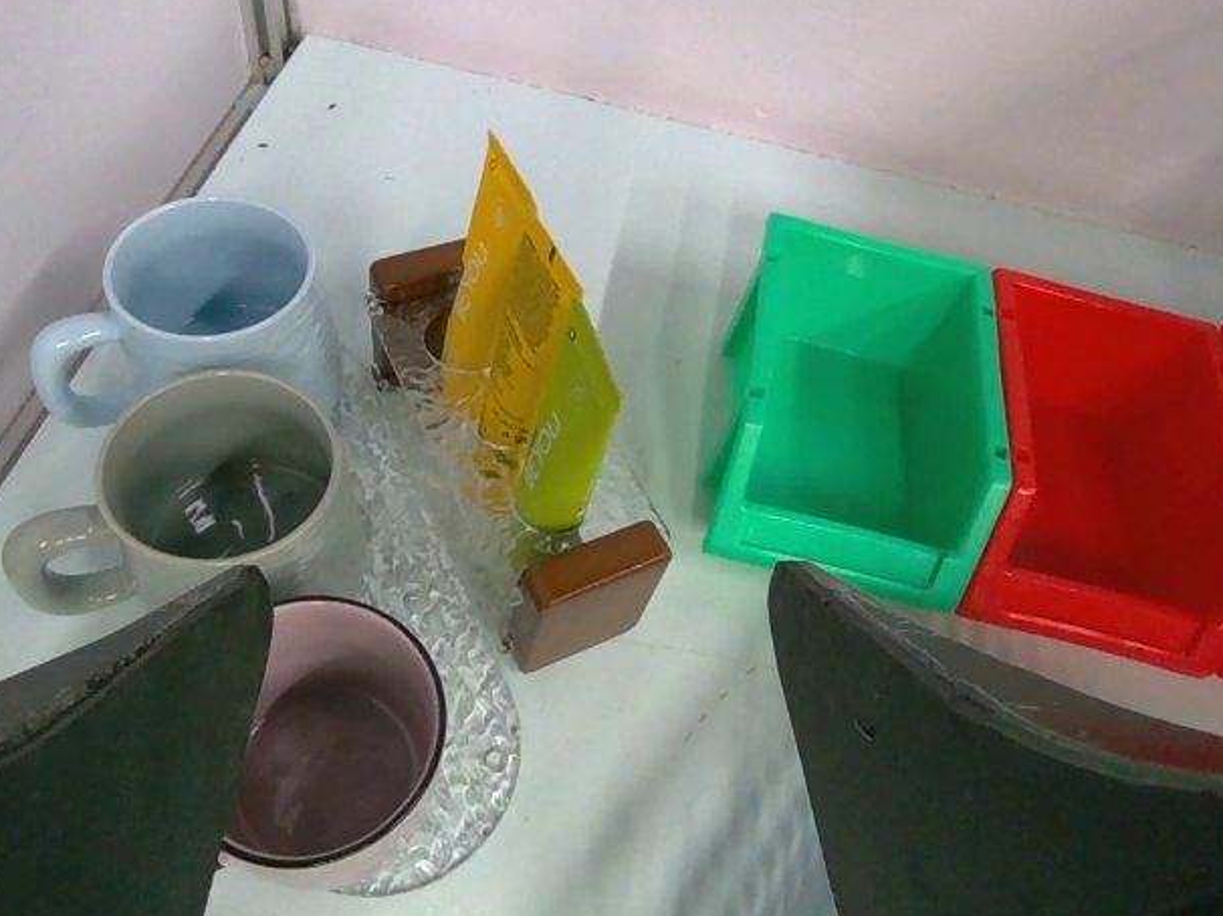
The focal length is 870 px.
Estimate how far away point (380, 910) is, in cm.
33.5
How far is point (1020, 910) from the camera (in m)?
0.074
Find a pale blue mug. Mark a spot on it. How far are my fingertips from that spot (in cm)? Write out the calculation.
Where the fingertips would meet: at (517, 587), depth ≈ 14.9 cm
Pale blue mug: at (208, 261), depth ≈ 43.2 cm
Forward = object depth - fingertip depth = 43.2 - 14.9 = 28.3 cm
Right of the fingertips ≈ -15.7 cm
Down from the fingertips ≈ -12.6 cm
Total distance = √(forward² + right² + down²) = √(28.3² + (-15.7)² + (-12.6)²) = 34.7 cm
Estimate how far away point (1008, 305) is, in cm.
43.6
